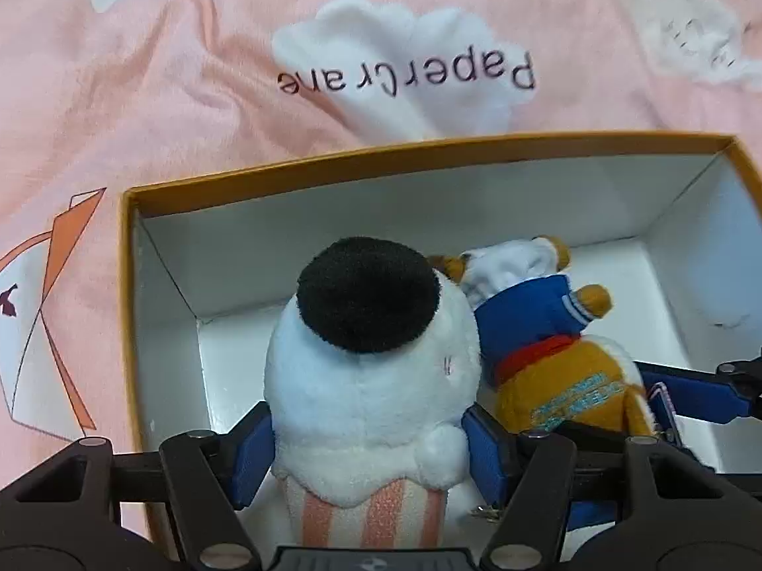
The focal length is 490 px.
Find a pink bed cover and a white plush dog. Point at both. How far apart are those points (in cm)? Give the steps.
Pink bed cover: pixel (106, 86), depth ≈ 26.2 cm
White plush dog: pixel (371, 377), depth ≈ 12.4 cm
Gap in the image plane ≈ 23.0 cm
Depth gap = 26.2 - 12.4 = 13.8 cm
Distance = sqrt(gap in the image plane^2 + depth gap^2) = sqrt(23.0^2 + 13.8^2) = 26.8 cm
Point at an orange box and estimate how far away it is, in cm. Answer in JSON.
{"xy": [424, 152], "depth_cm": 18.4}
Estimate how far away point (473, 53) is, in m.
0.270
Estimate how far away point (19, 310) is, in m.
0.210
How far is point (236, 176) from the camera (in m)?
0.167
